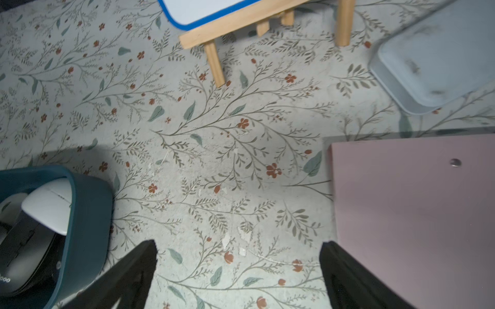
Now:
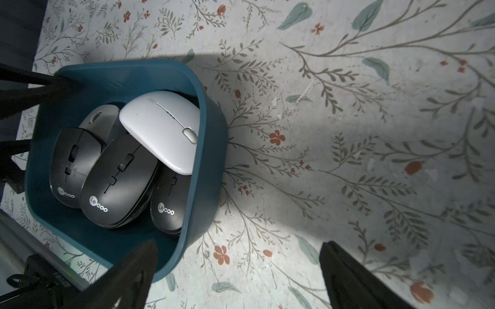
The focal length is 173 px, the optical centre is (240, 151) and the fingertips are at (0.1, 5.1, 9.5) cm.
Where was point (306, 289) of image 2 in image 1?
[177, 283]
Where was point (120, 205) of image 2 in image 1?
[22, 273]
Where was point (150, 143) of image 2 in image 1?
[44, 220]
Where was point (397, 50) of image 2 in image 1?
[204, 129]
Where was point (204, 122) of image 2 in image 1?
[74, 198]
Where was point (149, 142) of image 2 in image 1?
[43, 219]
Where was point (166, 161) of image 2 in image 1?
[56, 229]
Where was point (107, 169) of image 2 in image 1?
[10, 247]
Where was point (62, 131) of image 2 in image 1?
out of view
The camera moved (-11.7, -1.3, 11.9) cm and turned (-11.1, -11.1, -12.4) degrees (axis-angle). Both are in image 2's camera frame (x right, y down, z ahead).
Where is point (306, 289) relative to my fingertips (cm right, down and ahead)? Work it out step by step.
Match in image 1: (177, 283)
Lens distortion: small
Without the rotation = (177, 283) rotated by (11.1, 11.1, 12.4) degrees = (198, 221)
Parallax in x = 198 − 306 = -108 px
Pixels from centre = 198 − 240 = -42 px
Depth = (focal length × move right − pixels from centre × move ahead) / parallax = (173 × (-11.7) − (-42) × 11.9) / (-108) = (-2024.1 − (-499.8)) / (-108) = -1524.3 / (-108) = 14.1 cm
Right of the camera ≈ 5.4 cm
Down from the camera ≈ 10.5 cm
Offset = (right, down, depth) − fingertips = (5.4, 10.5, 14.1) − (0.1, 5.1, 9.5) = (5.3, 5.4, 4.6) cm
Between the fingers? no
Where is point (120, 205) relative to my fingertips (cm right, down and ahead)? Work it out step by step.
Match in image 1: (22, 273)
Lens distortion: small, but non-square pixels can throw off triangulation
Depth by eye ≈ 16.3 cm
Right of the camera ≈ -11.3 cm
Down from the camera ≈ 4.7 cm
Offset = (right, down, depth) − fingertips = (-11.3, 4.7, 16.3) − (0.1, 5.1, 9.5) = (-11.4, -0.4, 6.8) cm
Between the fingers? no
